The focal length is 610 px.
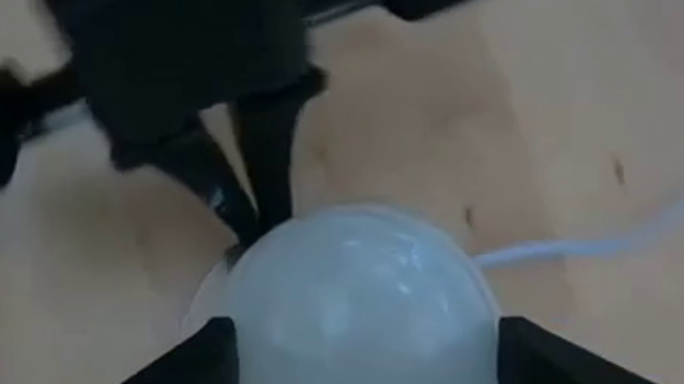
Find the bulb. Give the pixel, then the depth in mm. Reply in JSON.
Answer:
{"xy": [358, 366], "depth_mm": 108}

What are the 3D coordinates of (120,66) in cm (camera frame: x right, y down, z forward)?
(-4.5, -2.5, 12.2)

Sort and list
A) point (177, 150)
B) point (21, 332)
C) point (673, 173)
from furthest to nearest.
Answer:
1. point (673, 173)
2. point (21, 332)
3. point (177, 150)

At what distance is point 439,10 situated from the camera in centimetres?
18.0

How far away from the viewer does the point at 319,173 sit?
0.259m

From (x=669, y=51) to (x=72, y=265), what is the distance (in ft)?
0.906

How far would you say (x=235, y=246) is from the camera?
24.5 cm

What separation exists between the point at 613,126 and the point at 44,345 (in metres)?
0.257

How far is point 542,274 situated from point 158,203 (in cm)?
16.3

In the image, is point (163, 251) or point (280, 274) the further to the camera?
point (163, 251)

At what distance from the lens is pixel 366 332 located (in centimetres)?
10.8

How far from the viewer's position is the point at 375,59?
0.272 metres

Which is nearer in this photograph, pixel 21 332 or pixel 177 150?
pixel 177 150

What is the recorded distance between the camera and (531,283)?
25.6 cm

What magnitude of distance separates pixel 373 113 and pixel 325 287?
165 mm

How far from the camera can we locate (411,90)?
0.270 metres

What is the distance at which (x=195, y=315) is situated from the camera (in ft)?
0.788

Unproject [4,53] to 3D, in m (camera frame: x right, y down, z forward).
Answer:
(-0.147, -0.060, 0.259)
